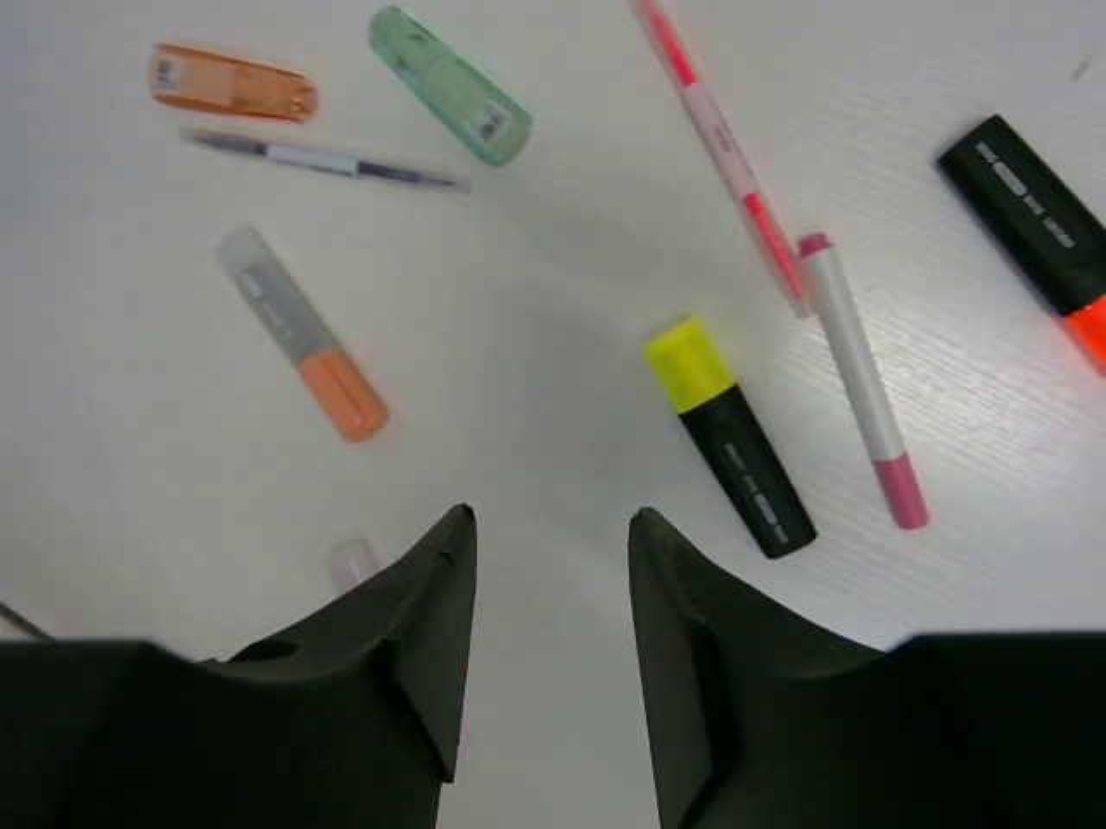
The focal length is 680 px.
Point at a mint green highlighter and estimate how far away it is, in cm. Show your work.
Location: (467, 102)
Endpoints: (427, 105), (467, 62)
Span in the image = √((467 − 427)² + (105 − 62)²) = 59 px
Real span ≈ 2.4 cm
Depth = focal length × real span ÷ span in the image = 680 × 2.4 ÷ 59 = 27.7 cm
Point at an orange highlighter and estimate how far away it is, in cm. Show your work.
Location: (339, 387)
Endpoints: (228, 236), (373, 434)
Span in the image = √((373 − 228)² + (434 − 236)²) = 245 px
Real span ≈ 12.4 cm
Depth = focal length × real span ÷ span in the image = 680 × 12.4 ÷ 245 = 34.4 cm
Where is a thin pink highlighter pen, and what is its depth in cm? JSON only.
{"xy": [709, 120], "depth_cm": 26.5}
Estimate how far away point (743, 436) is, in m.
0.27
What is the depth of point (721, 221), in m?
0.28
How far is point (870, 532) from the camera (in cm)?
27.9
